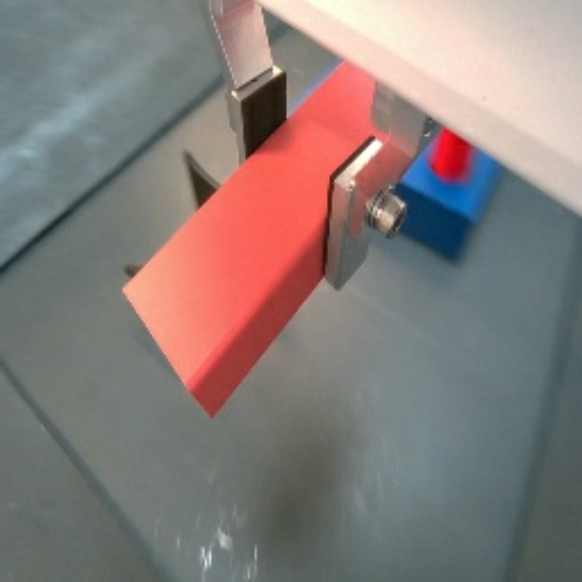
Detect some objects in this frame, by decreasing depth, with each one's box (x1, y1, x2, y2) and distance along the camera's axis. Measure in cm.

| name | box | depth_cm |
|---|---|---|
| blue block | [396, 148, 500, 259] | 35.4 |
| red cylinder | [430, 130, 473, 182] | 34.6 |

